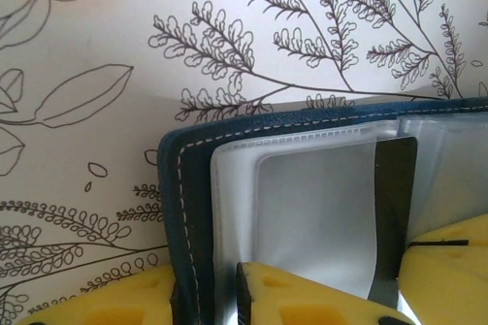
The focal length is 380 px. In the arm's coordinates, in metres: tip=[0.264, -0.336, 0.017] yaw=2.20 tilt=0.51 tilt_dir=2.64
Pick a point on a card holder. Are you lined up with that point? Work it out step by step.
Card holder: pixel (185, 150)
Spot straight below the gripper: (210, 279)
Offset right in the image ≈ -0.008 m
Offset up in the image ≈ 0.035 m
Image right, in the arm's axes = (cos(yaw), sin(yaw)) = (cos(2.20), sin(2.20)) = (-0.589, 0.808)
Image up, in the arm's axes = (-sin(yaw), cos(yaw)) = (-0.808, -0.589)
Move = offset right × image right + offset up × image up = -0.008 × (-0.589, 0.808) + 0.035 × (-0.808, -0.589) = (-0.024, -0.027) m
New position = tip + move = (0.264, -0.336) + (-0.024, -0.027) = (0.240, -0.363) m
Length of the move = √((-0.024)² + (-0.027)²) = 0.036 m
Lined up (within 0.02 m)? 0.036 ≥ 0.02, so no
